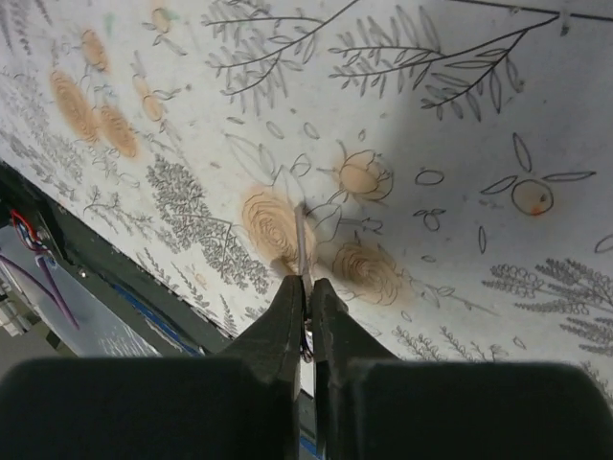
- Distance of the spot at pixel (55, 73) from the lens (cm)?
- 21.9 centimetres
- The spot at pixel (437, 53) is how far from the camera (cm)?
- 9.3 centimetres
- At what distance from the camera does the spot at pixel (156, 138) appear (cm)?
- 18.9 centimetres
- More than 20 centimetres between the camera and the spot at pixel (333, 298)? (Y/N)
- N
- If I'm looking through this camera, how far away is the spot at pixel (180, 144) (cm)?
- 17.9 centimetres
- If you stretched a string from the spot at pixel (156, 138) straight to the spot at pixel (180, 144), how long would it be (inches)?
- 0.7 inches
